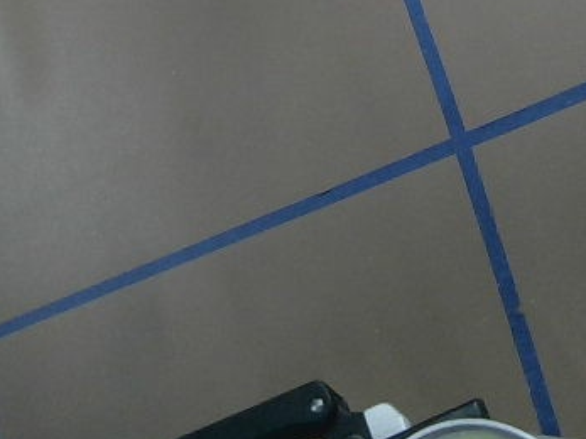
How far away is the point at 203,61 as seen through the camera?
555mm

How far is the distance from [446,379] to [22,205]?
0.350 m

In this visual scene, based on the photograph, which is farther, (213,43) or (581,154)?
(213,43)

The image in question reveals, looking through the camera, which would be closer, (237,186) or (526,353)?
(526,353)

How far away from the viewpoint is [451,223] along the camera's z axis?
1.489 feet

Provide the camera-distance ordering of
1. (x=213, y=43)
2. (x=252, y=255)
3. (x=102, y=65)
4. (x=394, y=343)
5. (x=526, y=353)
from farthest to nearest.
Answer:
(x=102, y=65) → (x=213, y=43) → (x=252, y=255) → (x=394, y=343) → (x=526, y=353)

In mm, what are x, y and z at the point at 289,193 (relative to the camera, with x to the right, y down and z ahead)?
(-2, -17, 507)

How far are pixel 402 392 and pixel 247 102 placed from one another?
21.8cm

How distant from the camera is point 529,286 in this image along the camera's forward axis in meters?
0.428

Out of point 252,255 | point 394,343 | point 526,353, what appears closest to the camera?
point 526,353

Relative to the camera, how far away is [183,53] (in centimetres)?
56.4

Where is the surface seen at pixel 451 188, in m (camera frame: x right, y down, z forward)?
(0.094, -0.018, 0.457)

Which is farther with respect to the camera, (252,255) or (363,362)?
(252,255)

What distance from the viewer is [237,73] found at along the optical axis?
1.773 feet

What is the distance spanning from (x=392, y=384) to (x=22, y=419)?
27.6cm

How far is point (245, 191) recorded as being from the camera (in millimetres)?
522

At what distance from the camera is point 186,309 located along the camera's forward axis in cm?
53.0

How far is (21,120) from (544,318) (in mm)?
425

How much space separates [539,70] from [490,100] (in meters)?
0.034

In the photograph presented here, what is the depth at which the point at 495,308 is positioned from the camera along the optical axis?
17.13 inches

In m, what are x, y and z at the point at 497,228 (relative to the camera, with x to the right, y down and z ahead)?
(0.117, 0.006, 0.441)

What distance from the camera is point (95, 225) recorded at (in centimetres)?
57.6

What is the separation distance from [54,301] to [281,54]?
24.0 centimetres
